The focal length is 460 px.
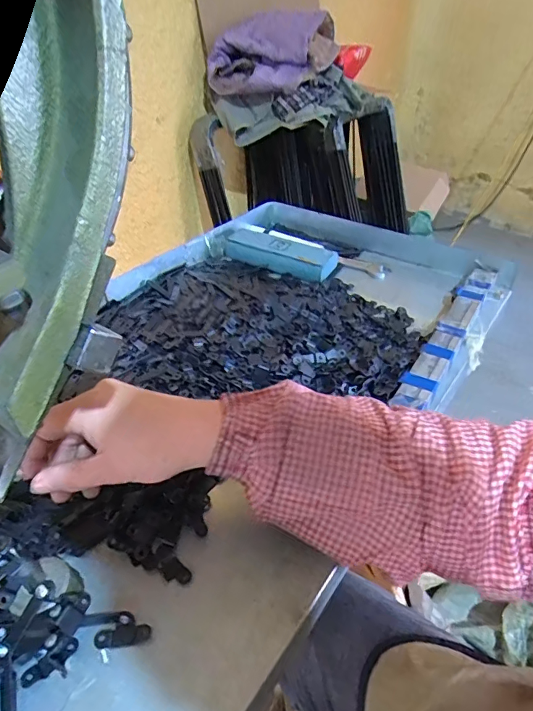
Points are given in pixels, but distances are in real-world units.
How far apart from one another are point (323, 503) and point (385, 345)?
25.7 centimetres

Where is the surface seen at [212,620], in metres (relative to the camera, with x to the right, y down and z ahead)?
(-0.036, 0.175, 0.305)

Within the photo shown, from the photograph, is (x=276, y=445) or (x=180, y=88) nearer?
(x=276, y=445)

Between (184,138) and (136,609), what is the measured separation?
143.8 cm

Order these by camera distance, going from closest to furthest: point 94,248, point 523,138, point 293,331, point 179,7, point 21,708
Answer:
point 94,248
point 21,708
point 293,331
point 179,7
point 523,138

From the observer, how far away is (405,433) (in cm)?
30.8

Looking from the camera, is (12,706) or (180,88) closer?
(12,706)

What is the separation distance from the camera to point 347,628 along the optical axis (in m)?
0.475

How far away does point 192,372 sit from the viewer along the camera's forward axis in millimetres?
469

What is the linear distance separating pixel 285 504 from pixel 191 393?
0.169 meters

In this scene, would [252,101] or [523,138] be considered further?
[523,138]

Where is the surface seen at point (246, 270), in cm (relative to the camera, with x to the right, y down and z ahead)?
(-2.9, -12.0, 66.1)

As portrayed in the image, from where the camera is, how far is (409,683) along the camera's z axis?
42.5cm

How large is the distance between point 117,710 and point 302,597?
127 millimetres

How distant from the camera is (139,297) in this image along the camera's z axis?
0.596 meters

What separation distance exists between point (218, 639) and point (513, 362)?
1.641 m

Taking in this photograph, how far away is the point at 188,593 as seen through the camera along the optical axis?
1.043ft

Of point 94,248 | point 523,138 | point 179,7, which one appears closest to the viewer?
point 94,248

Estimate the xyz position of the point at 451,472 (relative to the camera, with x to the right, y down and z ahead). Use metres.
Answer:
(0.119, 0.075, 0.297)

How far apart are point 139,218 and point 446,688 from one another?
139.1 cm

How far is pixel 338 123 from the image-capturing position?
1.381 m

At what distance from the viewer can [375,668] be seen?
443 mm

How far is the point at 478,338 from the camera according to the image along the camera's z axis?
0.533 metres
